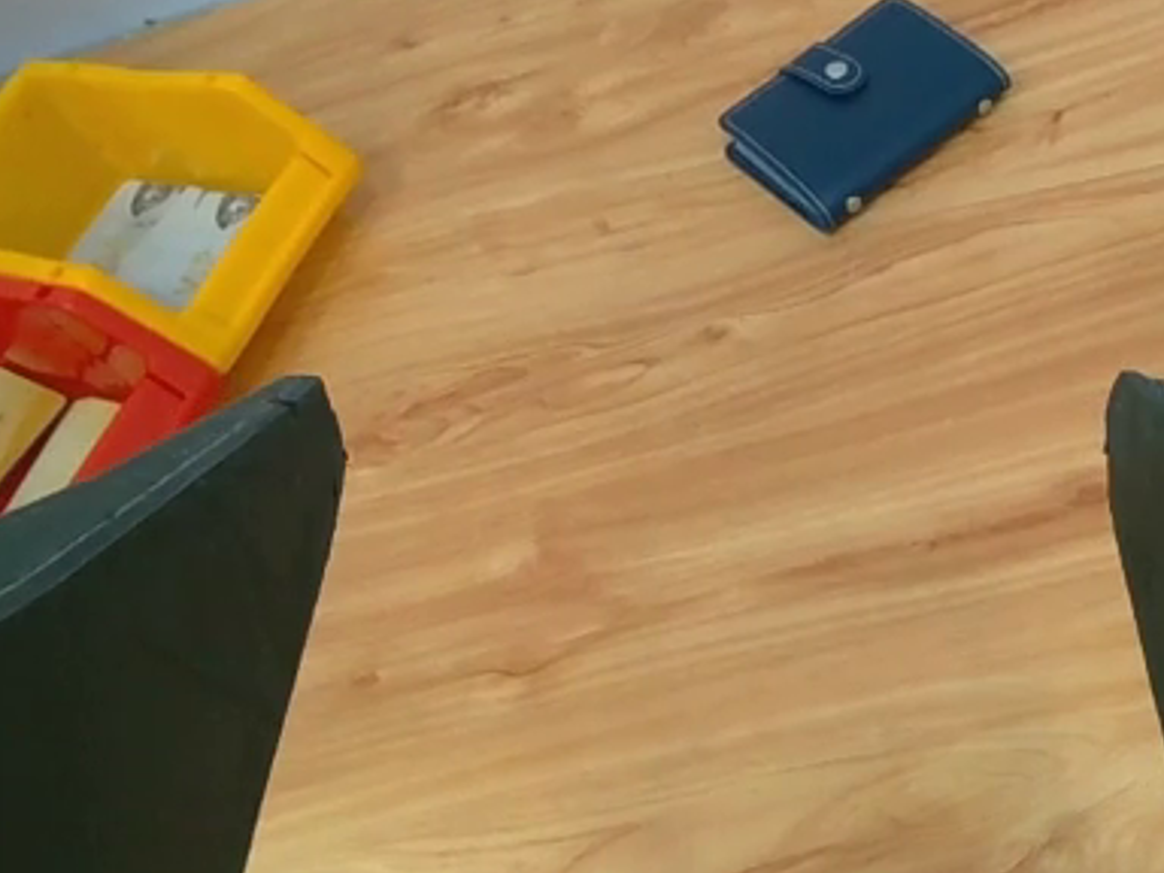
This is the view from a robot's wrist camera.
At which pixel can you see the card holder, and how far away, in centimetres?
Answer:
x=865, y=107, 55.3 cm
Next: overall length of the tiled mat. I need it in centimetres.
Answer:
I can't find the tiled mat in this picture.
